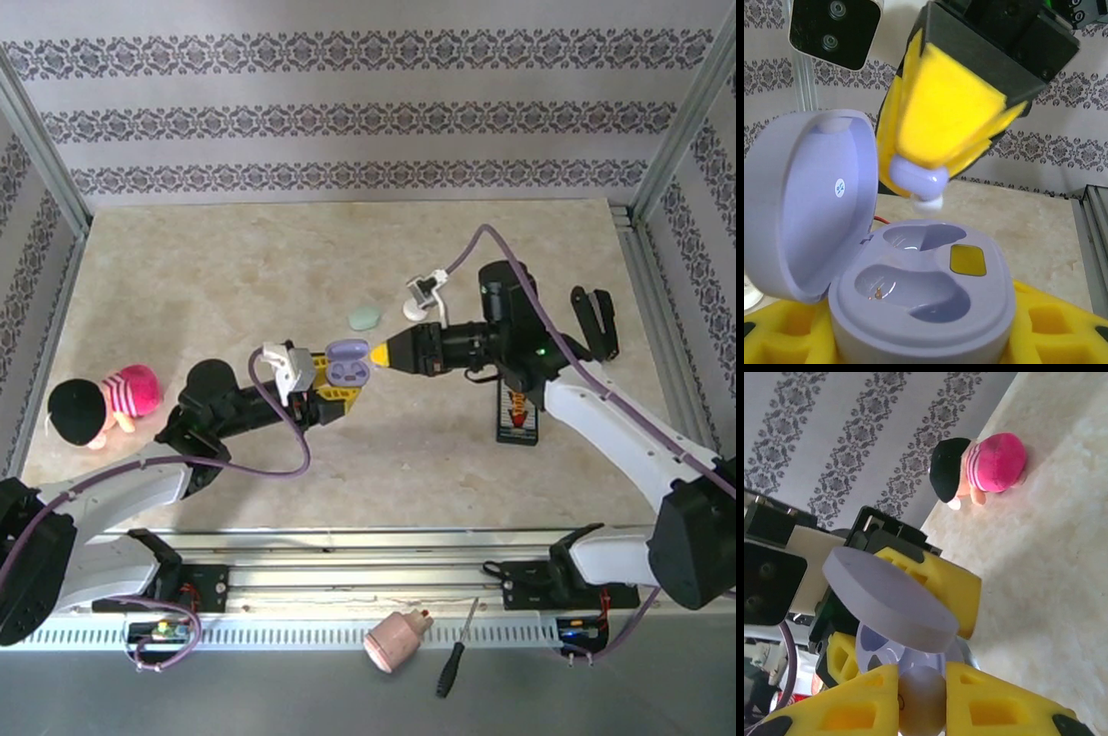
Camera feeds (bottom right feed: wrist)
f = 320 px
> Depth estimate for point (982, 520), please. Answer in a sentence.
Point (982, 520) sits 548 mm from the camera.
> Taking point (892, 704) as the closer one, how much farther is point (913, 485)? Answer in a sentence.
Depth-wise, point (913, 485) exceeds point (892, 704) by 666 mm.
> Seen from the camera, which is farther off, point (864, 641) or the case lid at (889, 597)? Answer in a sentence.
Of point (864, 641) and the case lid at (889, 597), the one sitting further away is point (864, 641).
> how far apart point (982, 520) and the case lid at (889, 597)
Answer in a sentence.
The distance separating point (982, 520) and the case lid at (889, 597) is roughly 471 mm.
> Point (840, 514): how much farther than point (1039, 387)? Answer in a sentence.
In this image, point (840, 514) is behind point (1039, 387) by roughly 175 mm.
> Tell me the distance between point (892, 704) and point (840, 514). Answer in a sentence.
The Euclidean distance from point (892, 704) to point (840, 514) measures 691 mm.
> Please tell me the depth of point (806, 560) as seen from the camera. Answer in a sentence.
From the viewpoint of this photo, point (806, 560) is 185 mm away.
